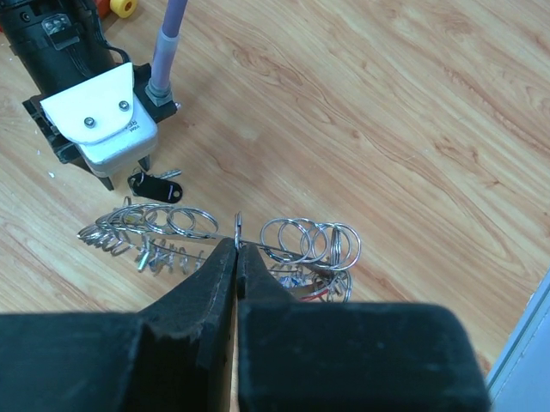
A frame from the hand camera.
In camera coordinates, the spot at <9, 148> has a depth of 346 mm.
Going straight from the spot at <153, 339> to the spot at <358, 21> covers 463 mm.
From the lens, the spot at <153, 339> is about 41 mm away.
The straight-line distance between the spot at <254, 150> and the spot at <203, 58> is 115 mm.
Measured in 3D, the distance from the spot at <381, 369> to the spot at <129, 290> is 357 mm.
